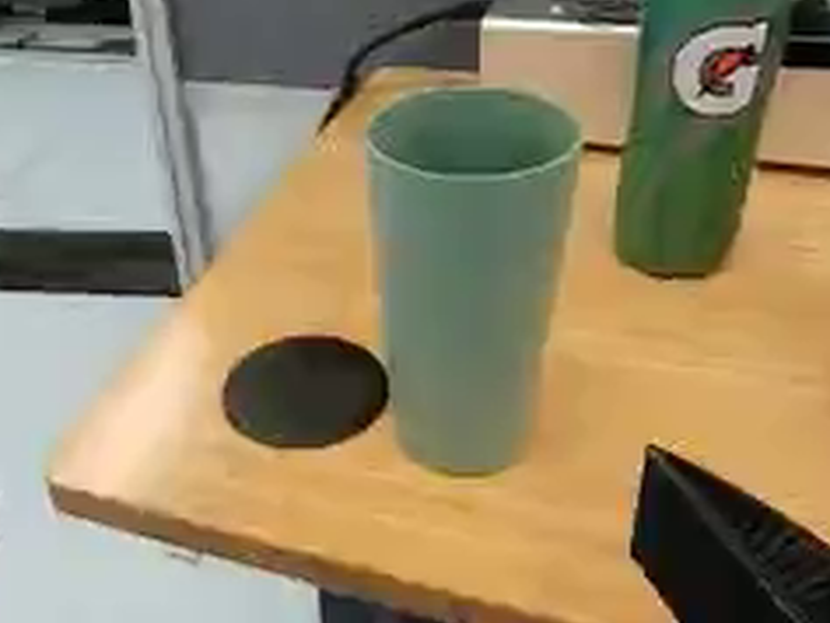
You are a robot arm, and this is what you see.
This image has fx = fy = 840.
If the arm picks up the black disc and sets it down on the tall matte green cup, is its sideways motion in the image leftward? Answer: no
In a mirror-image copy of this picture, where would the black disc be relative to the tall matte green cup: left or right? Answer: right
